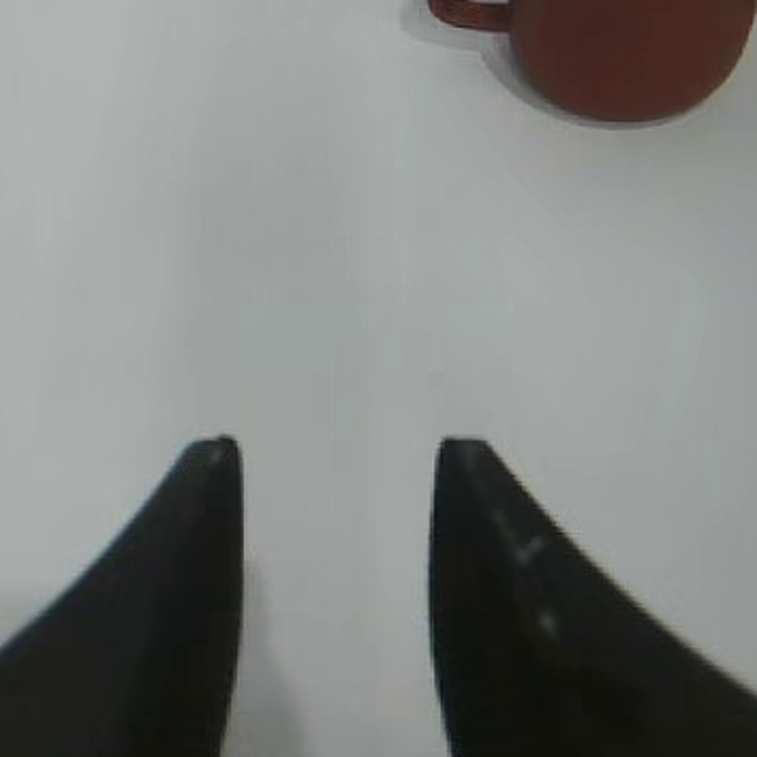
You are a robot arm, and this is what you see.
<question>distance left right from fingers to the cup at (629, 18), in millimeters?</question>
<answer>To be in line with the cup at (629, 18), the fingertips should slide 106mm right.</answer>
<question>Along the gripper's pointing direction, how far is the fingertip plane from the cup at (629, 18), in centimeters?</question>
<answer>To be level with the cup at (629, 18), the gripper must still advance 26.8cm.</answer>
